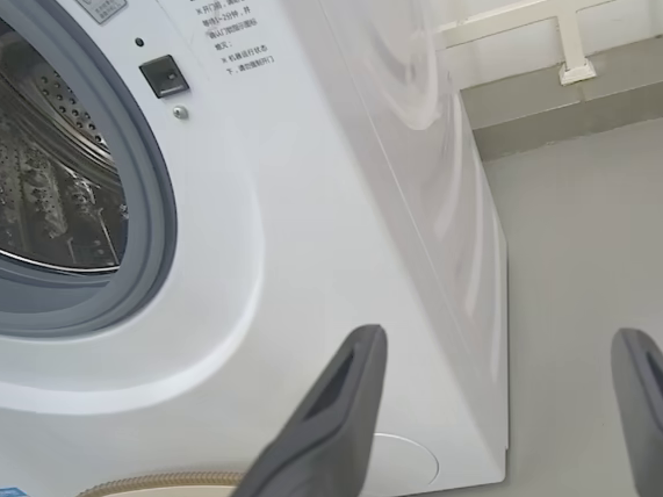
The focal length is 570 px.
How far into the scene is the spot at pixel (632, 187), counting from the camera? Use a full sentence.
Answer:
The spot at pixel (632, 187) has a depth from the camera of 32.3 inches.
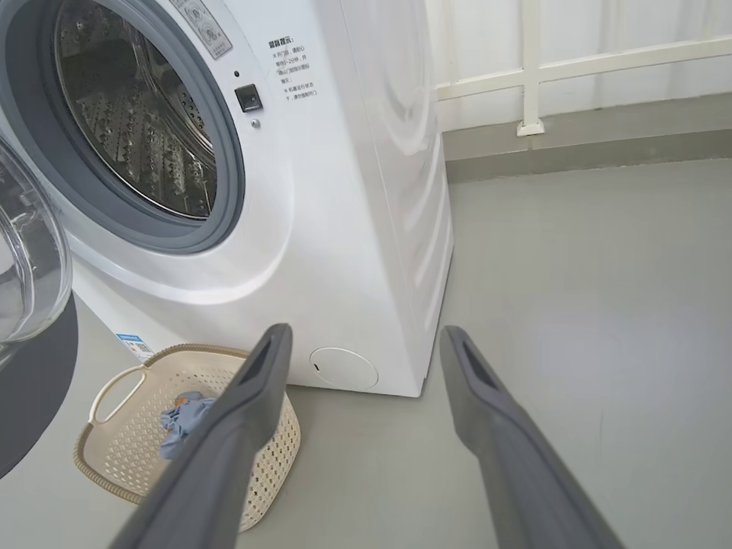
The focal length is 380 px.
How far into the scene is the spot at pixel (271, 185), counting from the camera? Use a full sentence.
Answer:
The spot at pixel (271, 185) has a depth from the camera of 15.2 inches.
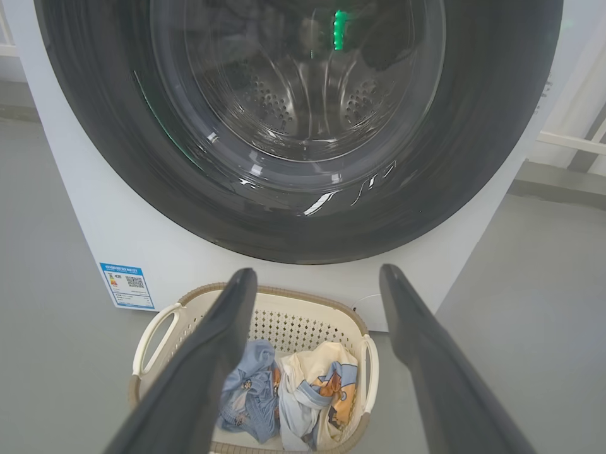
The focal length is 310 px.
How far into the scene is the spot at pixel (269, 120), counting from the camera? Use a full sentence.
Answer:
The spot at pixel (269, 120) has a depth from the camera of 15.6 inches.
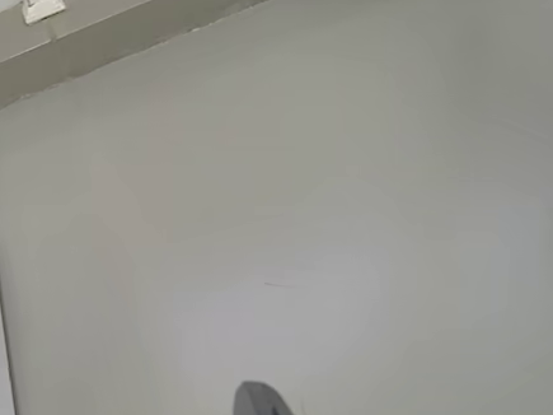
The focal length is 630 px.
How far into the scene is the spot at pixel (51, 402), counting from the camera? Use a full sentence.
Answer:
The spot at pixel (51, 402) has a depth from the camera of 20.3 inches.
